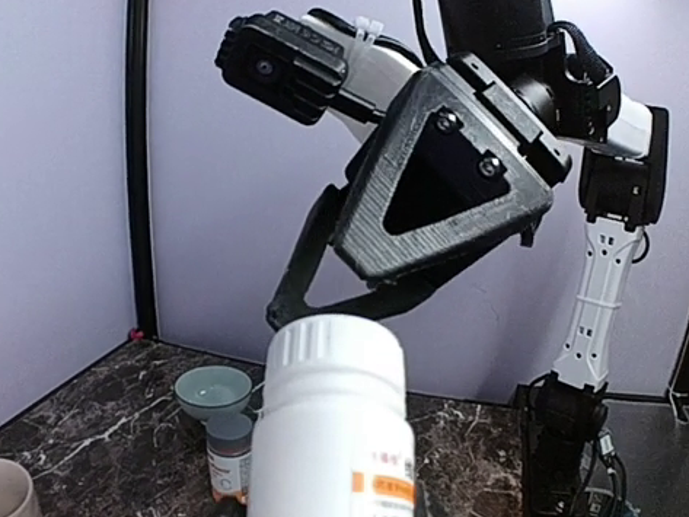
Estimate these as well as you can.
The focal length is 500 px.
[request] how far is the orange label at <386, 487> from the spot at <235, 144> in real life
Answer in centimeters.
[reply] That's roughly 81.4cm.
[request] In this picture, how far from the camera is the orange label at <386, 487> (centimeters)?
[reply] 7.8cm, roughly.
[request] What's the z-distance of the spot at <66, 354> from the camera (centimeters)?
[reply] Roughly 75.7cm.
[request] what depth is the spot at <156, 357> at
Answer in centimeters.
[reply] About 83.9cm from the camera.
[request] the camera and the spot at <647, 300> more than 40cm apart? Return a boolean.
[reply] true
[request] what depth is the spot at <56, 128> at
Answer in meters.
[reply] Somewhere near 0.681m.
